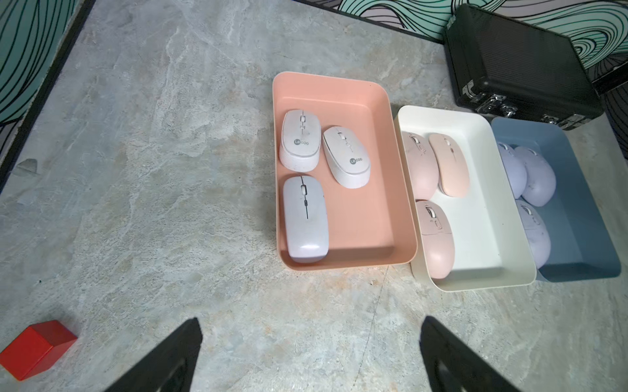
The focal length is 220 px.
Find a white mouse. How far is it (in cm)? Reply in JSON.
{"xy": [304, 199], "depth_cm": 29.1}
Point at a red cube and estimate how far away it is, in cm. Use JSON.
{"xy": [51, 343], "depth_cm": 19.4}
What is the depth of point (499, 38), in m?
0.433
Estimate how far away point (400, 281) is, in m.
0.313
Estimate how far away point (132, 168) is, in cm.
28.1
